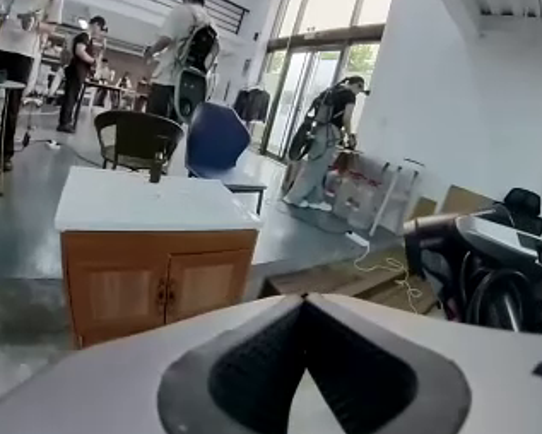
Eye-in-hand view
<question>Which of these two is further from the camera: the hair dryer at x=505, y=238, the sink counter at x=154, y=205?</question>
<answer>The sink counter, I'd say.</answer>
<question>Is it the case that point x=339, y=176 is closer to the camera than point x=525, y=245? Reply YES or NO.</question>
<answer>NO.</answer>
<question>Is point x=404, y=170 less than 3.6 m from the camera? Reply YES or NO.</question>
<answer>YES.</answer>
<question>Check which of point x=438, y=108 and point x=279, y=238 is farther from the camera.</question>
<answer>Point x=438, y=108 lies farther out.</answer>
<question>Is the gap between the camera and point x=402, y=4 smaller than 2 m? Reply YES or NO.</question>
<answer>NO.</answer>
<question>What distance is there between the hair dryer at x=505, y=238 and the sink counter at x=154, y=205?</question>
<answer>roughly 0.82 m</answer>
<question>how far apart point x=279, y=238 and point x=438, y=108</question>
<answer>About 2.20 m, straight-line.</answer>
<question>How much distance lies between point x=402, y=4 and point x=525, y=245, point to point?</question>
<answer>It comes to 3.84 m.</answer>
